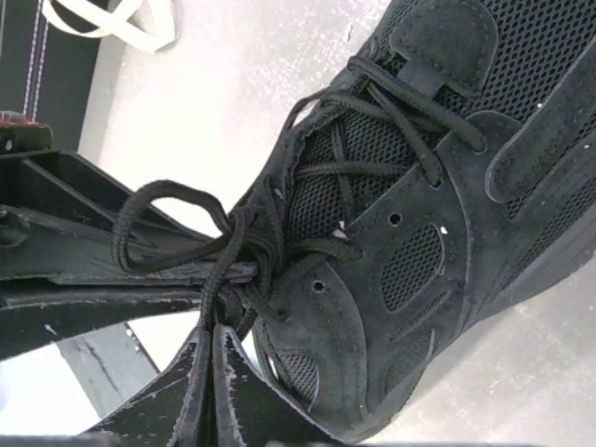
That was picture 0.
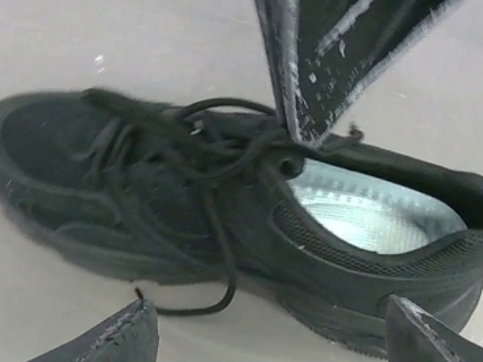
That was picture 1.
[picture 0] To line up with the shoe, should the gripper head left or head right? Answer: right
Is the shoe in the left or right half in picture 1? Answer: left
